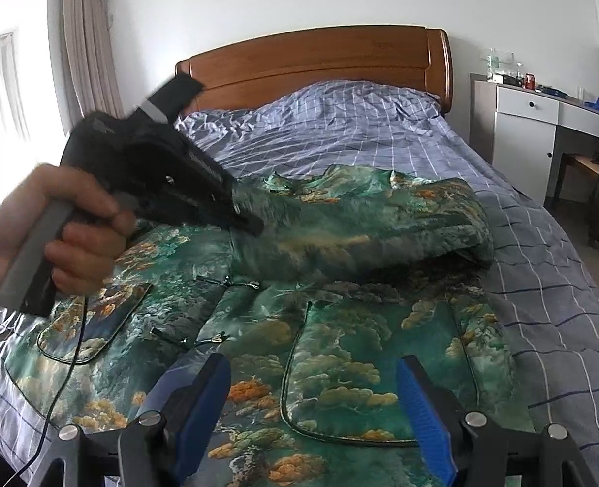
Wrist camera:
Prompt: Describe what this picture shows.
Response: A hand-held gripper with a black body is reaching over a patterned garment laid out on a bed, with a desk in the background.

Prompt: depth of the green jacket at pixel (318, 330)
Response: About 23.5 cm from the camera.

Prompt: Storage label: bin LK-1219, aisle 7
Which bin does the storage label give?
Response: The label gives bin LK-1219.

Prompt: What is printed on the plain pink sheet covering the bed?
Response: It isn't plain pink; it's bluish-grey with lines.

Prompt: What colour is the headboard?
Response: The headboard is brown.

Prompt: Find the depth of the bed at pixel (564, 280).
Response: Depth: 25.8 cm.

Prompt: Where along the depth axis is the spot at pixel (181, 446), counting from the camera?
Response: Estimated at 6.1 cm.

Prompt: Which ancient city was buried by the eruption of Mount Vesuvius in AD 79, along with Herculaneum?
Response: Pompeii

